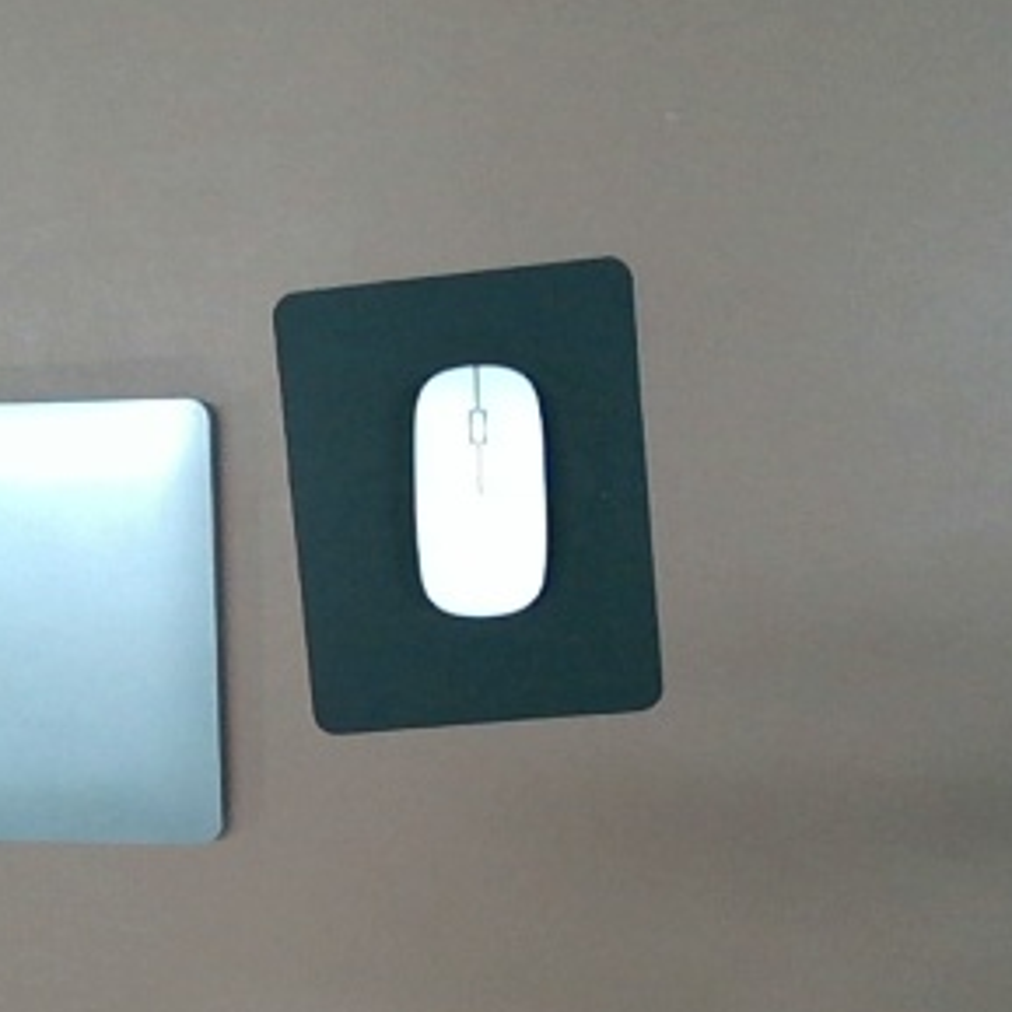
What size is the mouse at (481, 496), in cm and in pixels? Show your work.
Actual size ≈ 11.4 cm
Edges: (481, 365), (481, 618)
Size in pixels = 618 - 365 = 253 px
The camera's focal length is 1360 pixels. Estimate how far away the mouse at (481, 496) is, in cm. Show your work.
Depth = focal length · actual size / size in pixels = 1360 · 11.4 / 253 = 61.3 cm
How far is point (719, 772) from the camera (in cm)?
63.4
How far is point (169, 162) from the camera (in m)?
0.63
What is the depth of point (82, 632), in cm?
64.7
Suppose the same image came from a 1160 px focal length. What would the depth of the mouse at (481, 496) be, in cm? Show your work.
Depth = focal length · actual size / size in pixels = 1160 · 11.4 / 253 = 52.3 cm
